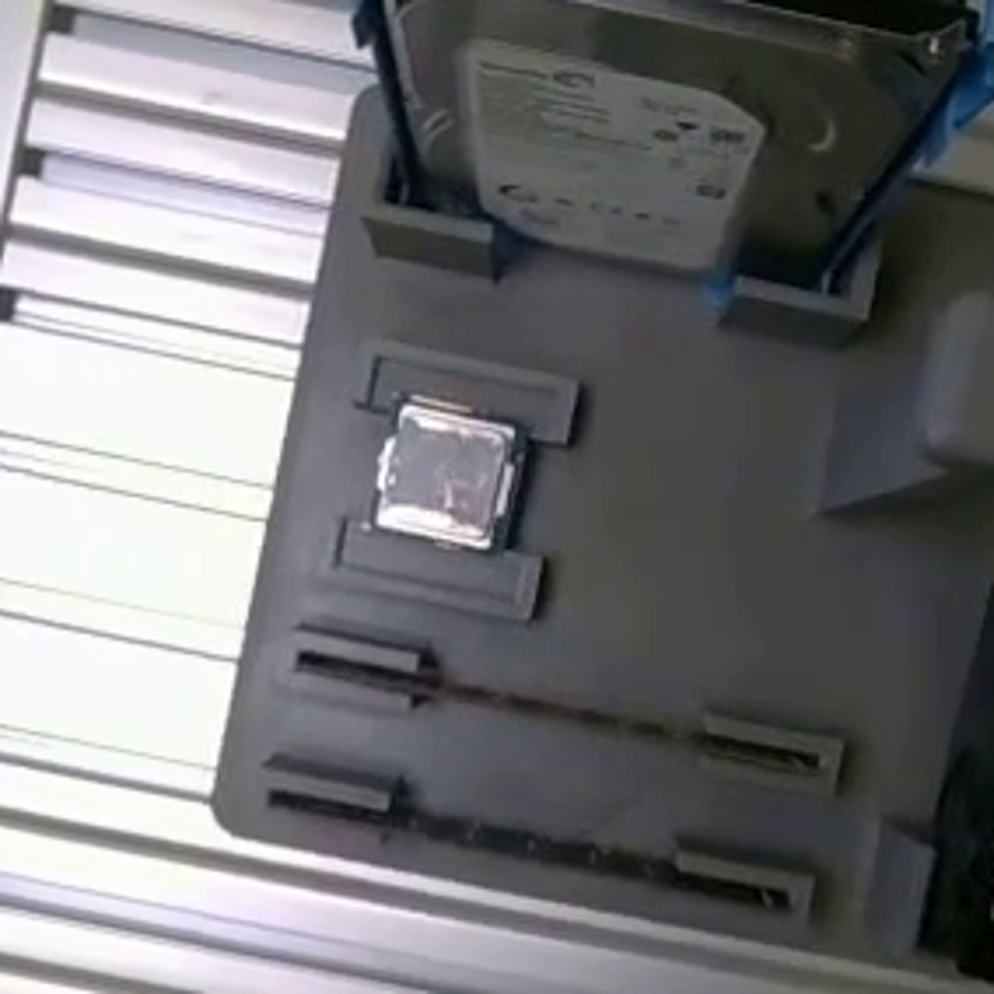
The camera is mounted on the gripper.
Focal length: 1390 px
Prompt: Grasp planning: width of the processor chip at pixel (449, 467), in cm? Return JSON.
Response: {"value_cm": 3.5}

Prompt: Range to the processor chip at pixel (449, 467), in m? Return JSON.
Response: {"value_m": 0.359}

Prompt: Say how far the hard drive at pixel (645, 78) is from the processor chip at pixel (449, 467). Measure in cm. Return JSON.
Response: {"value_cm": 13.0}

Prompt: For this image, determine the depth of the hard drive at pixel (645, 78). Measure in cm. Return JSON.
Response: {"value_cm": 25.1}

